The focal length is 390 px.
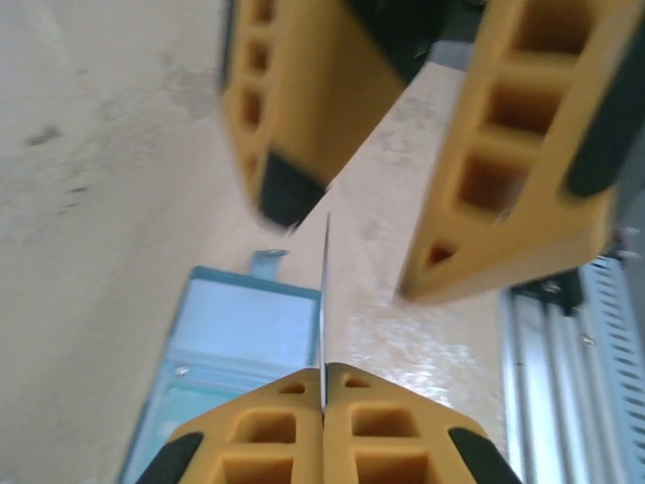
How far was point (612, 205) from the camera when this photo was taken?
0.178 ft

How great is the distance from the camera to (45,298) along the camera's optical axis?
0.275 m

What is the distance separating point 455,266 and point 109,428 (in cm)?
25.5

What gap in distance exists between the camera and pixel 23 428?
0.232m

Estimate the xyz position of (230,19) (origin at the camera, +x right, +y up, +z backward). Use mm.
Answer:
(-23, 57, -100)

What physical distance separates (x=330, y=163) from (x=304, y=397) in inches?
2.54

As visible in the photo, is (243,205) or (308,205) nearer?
(308,205)

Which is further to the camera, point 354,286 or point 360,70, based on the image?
point 354,286

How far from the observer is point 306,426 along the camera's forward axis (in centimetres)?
6.5

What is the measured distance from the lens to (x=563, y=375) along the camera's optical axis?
316 millimetres

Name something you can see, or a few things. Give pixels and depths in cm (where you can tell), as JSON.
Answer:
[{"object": "credit card", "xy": [324, 292]}, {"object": "card holder", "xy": [243, 334], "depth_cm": 28.2}]

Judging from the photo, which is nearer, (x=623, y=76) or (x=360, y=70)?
(x=623, y=76)

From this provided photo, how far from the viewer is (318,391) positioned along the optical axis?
77 mm

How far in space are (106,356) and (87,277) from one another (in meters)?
0.064

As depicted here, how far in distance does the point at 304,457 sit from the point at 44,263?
30.9 centimetres

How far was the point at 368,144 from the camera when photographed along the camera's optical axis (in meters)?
0.427

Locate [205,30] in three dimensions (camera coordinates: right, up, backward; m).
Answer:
(-0.143, 0.263, -0.491)

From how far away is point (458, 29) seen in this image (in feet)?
0.378
